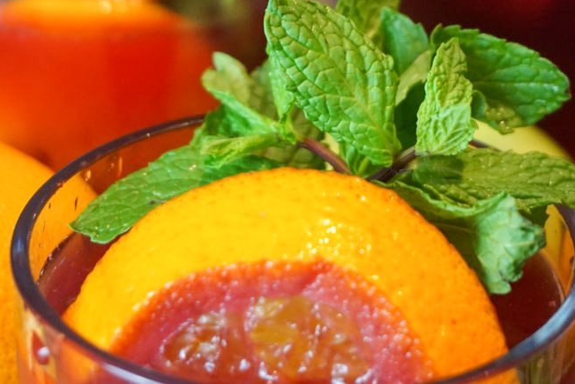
shallower of the mint sprig at (379, 123) and the fruit in drink at (70, 71): The mint sprig.
the mint leaf at (152, 192) z-depth: 305 millimetres.
point-to-point distance the fruit in drink at (70, 71)–the mint sprig at (379, 123): 113 millimetres.
